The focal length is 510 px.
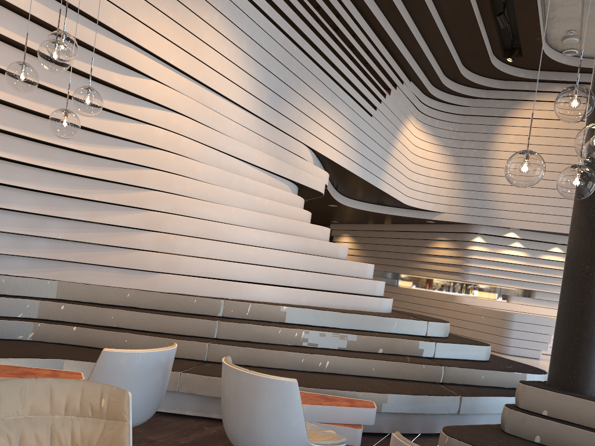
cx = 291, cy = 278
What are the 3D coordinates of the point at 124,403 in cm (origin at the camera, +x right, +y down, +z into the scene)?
(-62, 47, 191)

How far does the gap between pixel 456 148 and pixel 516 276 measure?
3.22 m

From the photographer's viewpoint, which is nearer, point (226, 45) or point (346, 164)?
point (226, 45)

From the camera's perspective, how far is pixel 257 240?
17.0 ft

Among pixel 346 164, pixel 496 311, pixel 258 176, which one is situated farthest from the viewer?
pixel 496 311

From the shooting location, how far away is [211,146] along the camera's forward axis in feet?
16.4

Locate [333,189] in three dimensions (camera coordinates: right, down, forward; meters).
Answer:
(0.81, -1.72, 9.85)

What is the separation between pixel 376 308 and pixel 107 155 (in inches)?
123

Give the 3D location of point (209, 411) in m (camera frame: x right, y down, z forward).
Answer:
(-0.65, 1.06, 4.07)

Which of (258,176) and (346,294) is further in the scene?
(258,176)

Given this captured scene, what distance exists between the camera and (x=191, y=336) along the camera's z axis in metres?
4.59

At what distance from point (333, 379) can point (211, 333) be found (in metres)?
1.15

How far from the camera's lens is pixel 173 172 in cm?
462

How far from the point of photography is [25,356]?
3.82 metres

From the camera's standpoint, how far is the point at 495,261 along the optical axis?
459 inches

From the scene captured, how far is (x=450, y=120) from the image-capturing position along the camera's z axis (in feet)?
36.8

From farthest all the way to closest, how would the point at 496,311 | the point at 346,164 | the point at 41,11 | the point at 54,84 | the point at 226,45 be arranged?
the point at 496,311 > the point at 346,164 > the point at 226,45 > the point at 54,84 > the point at 41,11

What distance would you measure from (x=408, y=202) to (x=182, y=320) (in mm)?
7505

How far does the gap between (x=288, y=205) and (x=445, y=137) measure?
6.76 meters

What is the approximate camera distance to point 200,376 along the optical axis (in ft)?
13.1

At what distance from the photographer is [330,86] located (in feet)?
23.2

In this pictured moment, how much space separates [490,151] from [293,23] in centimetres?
655

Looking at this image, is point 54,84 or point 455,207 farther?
point 455,207
